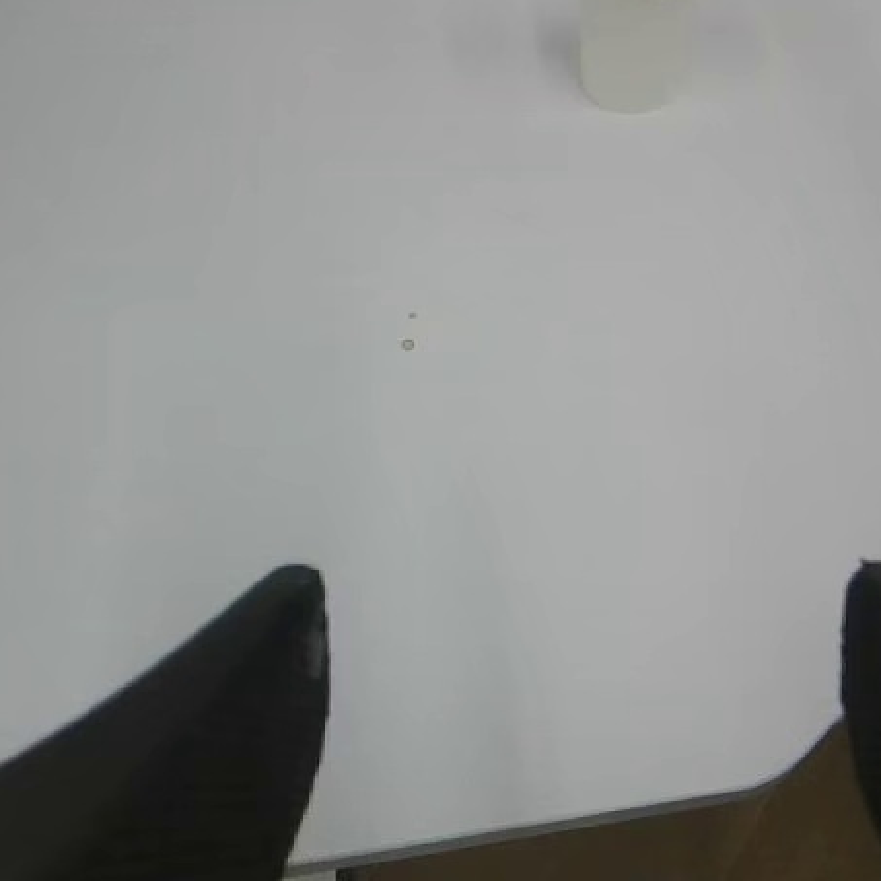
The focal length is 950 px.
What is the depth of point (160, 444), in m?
0.407
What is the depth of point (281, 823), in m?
0.104
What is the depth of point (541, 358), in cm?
44.0
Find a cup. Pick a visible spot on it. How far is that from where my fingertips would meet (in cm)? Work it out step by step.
Where the fingertips would meet: at (586, 634), depth ~ 12.0 cm
Cup: at (634, 28), depth ~ 49.6 cm
Forward = object depth - fingertip depth = 49.6 - 12.0 = 37.6 cm
Right of the fingertips ~ 3.2 cm
Down from the fingertips ~ -21.5 cm
Distance = sqrt(forward**2 + right**2 + down**2) = sqrt(37.6**2 + 3.2**2 + (-21.5)**2) = 43.4 cm
